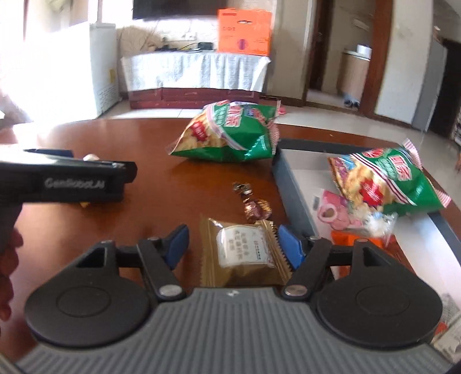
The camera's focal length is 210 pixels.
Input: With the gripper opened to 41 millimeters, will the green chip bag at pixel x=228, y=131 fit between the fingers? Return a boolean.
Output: False
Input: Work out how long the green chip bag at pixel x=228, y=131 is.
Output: About 115 millimeters
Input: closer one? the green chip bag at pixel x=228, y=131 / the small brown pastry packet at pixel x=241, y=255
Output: The small brown pastry packet
